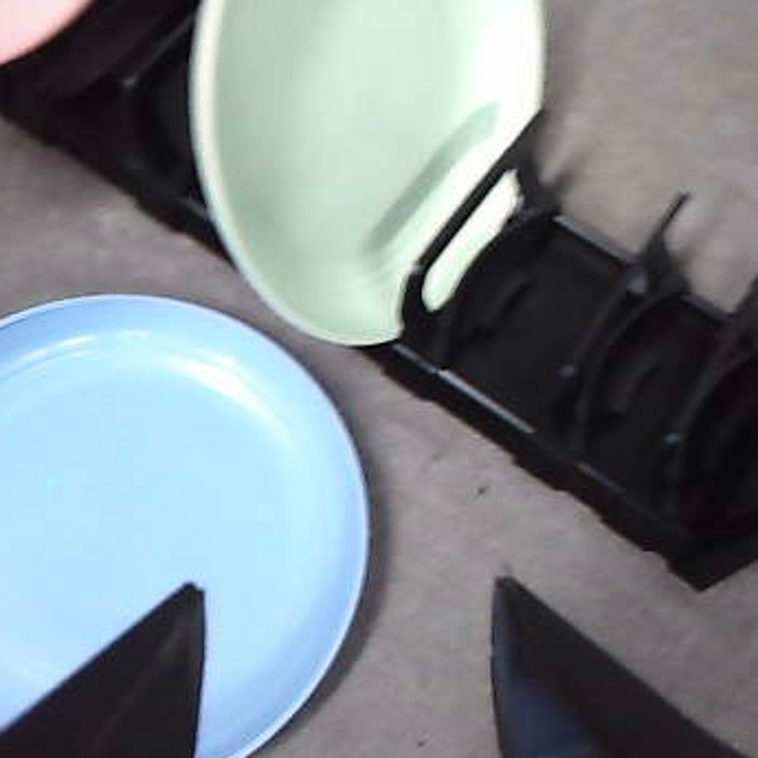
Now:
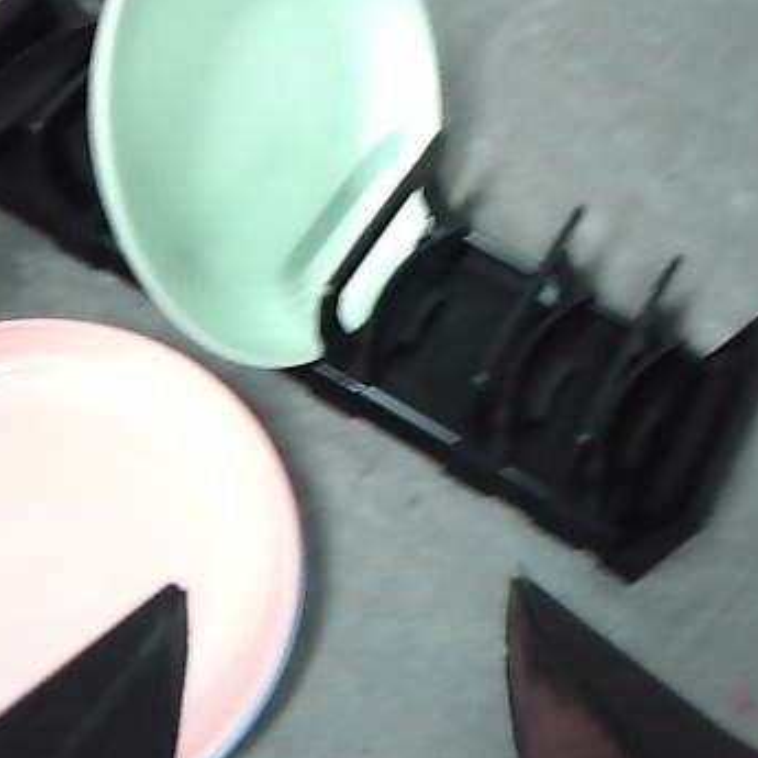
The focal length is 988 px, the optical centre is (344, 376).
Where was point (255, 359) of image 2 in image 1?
[332, 334]
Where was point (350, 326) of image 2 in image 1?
[431, 306]
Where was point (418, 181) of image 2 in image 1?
[513, 160]
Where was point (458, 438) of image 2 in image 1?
[532, 428]
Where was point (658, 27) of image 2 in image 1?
out of view
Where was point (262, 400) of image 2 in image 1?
[334, 377]
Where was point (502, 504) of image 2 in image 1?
[571, 499]
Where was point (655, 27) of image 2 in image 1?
out of view
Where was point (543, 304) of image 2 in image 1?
[633, 294]
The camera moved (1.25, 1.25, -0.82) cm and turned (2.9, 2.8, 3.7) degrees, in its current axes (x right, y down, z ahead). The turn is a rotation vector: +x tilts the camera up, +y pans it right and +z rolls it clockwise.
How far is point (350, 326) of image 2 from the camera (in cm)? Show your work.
Match in image 1: (431, 306)
Lens distortion: small
With the camera's turn undone = (431, 306) rotated by (-2.9, -2.8, -3.7) degrees = (379, 352)
Shift in x = 379 - 350 = 29 px
Pixels from centre = 379 - 344 = 35 px
Depth = (focal length × move right - pixels from centre × move ahead) / shift = (988 × 1.25 - 35 × (-0.82)) / 29 = (1235 - (-28.7)) / 29 = 1263.7 / 29 = 43.6 cm
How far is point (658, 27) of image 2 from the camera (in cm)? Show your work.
Match in image 1: out of view, so can't triangulate
Depth ≈ 58.9 cm
